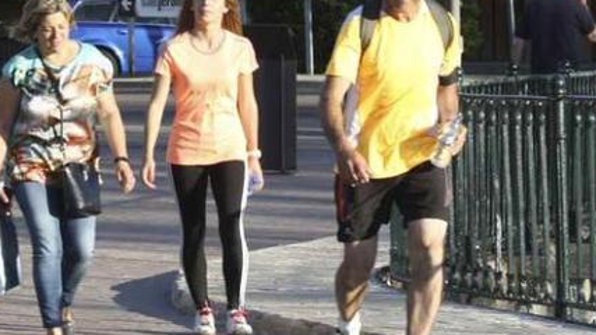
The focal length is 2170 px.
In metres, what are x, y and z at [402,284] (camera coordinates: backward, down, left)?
(-12.02, 0.65, -0.58)

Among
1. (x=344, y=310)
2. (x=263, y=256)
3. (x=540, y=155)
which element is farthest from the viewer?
(x=263, y=256)

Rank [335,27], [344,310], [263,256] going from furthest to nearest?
[335,27]
[263,256]
[344,310]

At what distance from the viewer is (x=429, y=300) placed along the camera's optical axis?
29.3 ft

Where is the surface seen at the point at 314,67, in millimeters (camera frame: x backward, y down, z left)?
(-38918, -1793, -301)

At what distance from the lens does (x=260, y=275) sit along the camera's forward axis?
12.5 m

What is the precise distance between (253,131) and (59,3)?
130cm

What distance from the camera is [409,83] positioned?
29.3 feet

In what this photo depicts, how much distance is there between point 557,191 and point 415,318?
2195mm

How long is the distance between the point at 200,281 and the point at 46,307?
39.3 inches

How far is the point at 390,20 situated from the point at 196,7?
1.86 meters

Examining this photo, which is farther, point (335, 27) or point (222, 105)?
point (335, 27)

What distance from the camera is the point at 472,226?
11.6 m

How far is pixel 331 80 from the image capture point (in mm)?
8841

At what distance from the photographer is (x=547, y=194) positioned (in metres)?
11.0

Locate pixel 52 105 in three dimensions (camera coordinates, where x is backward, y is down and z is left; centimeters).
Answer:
(-997, -29, 113)

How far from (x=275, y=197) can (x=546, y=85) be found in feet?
18.2

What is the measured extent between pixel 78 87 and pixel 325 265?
128 inches

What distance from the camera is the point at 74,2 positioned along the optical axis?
124ft

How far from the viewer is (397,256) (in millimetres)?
12147

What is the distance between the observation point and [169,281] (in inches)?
506

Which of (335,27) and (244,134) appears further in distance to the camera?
(335,27)

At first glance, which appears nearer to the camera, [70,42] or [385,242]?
[70,42]
